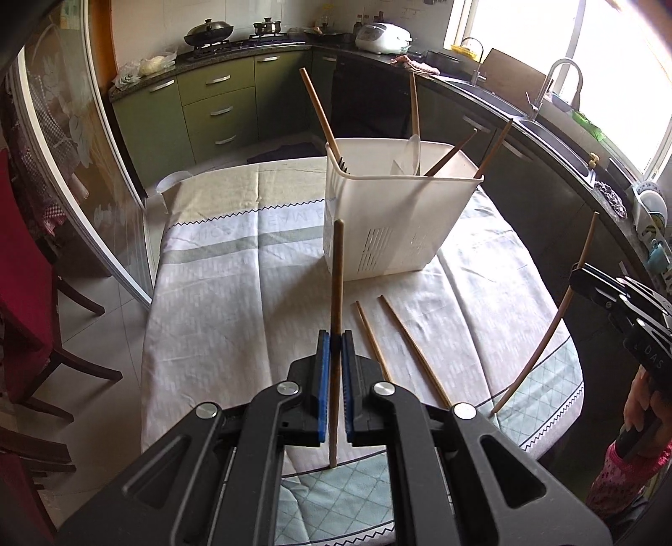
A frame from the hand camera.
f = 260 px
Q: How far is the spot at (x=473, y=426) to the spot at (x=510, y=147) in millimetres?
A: Looks like 959 millimeters.
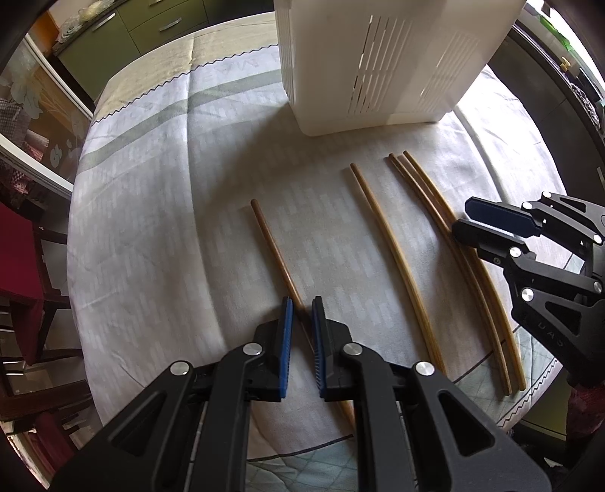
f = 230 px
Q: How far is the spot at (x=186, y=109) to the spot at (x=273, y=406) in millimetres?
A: Looks like 236 millimeters.
